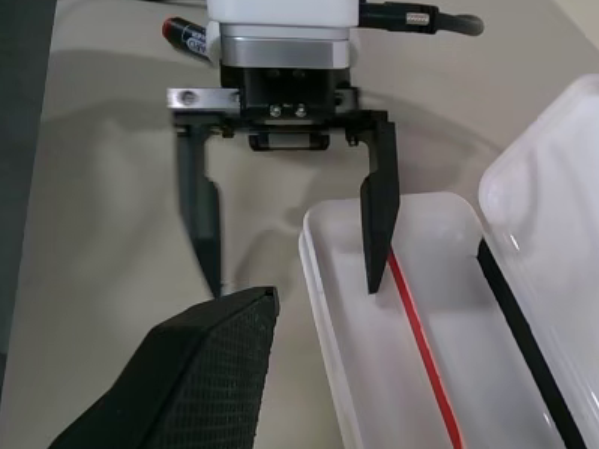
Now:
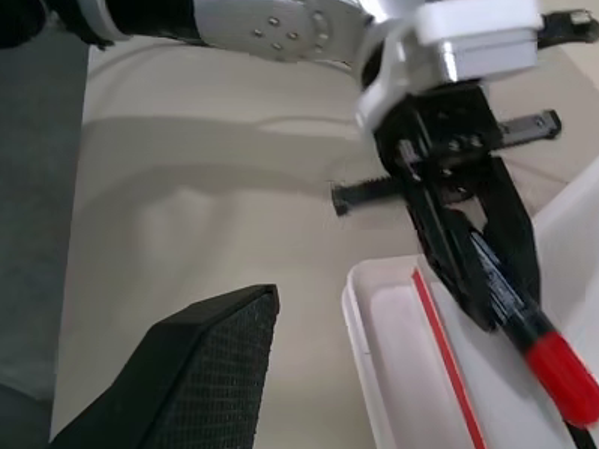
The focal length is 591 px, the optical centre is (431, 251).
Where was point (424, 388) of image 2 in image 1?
[381, 326]
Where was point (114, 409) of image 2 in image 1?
on the gripper
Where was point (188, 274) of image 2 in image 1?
[141, 218]
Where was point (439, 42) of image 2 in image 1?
moved
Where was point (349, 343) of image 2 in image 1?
[305, 283]
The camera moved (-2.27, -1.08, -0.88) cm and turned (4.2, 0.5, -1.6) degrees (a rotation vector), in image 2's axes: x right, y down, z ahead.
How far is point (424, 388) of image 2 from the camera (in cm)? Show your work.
Same point in image 1: (381, 326)
Lens distortion: small
Corrected for the turn = (381, 326) rotated by (-4.2, -0.5, 1.6) degrees = (372, 369)
Disparity in x = 372 − 424 = -52 px
Pixels from centre = 372 − 431 = -59 px
Depth = (focal length × move right − pixels from centre × move ahead) ÷ disparity = (591 × (-2.27) − (-59) × (-0.88)) ÷ (-52) = (-1341.57 − 51.92) ÷ (-52) = -1393.49 ÷ (-52) = 26.8 cm
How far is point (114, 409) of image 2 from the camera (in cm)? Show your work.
Same point in image 1: it moves with the camera, so can't triangulate
Depth ≈ 6.2 cm
